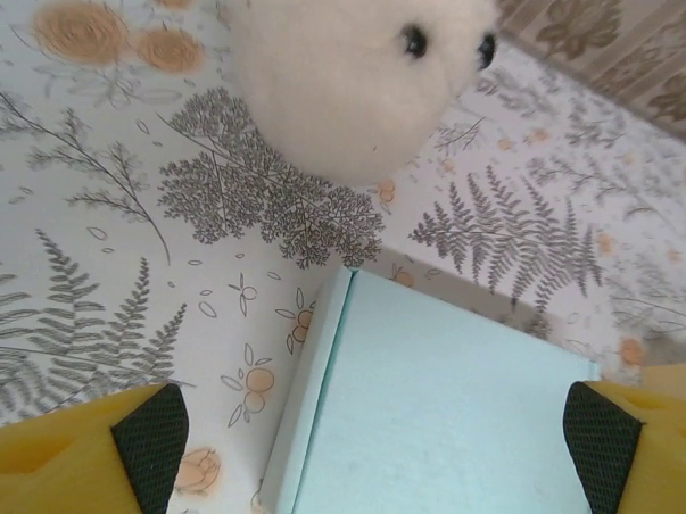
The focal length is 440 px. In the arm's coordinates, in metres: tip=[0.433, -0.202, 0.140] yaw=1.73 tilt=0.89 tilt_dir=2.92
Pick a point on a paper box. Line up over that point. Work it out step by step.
Paper box: pixel (443, 412)
Going straight down, the gripper lands at: (258, 405)
Offset right in the image ≈ 0.072 m
Offset up in the image ≈ -0.004 m
Image right, in the arm's axes = (cos(yaw), sin(yaw)) = (cos(1.73), sin(1.73)) = (-0.159, 0.987)
Image up, in the arm's axes = (-sin(yaw), cos(yaw)) = (-0.987, -0.159)
Move = offset right × image right + offset up × image up = 0.072 × (-0.159, 0.987) + (-0.004) × (-0.987, -0.159) = (-0.007, 0.072) m
Target = tip + move = (0.433, -0.202) + (-0.007, 0.072) = (0.426, -0.130) m
Distance to move = √((-0.007)² + 0.072²) = 0.072 m
Lined up before the move (within 0.02 m)? 0.072 ≥ 0.02, so no
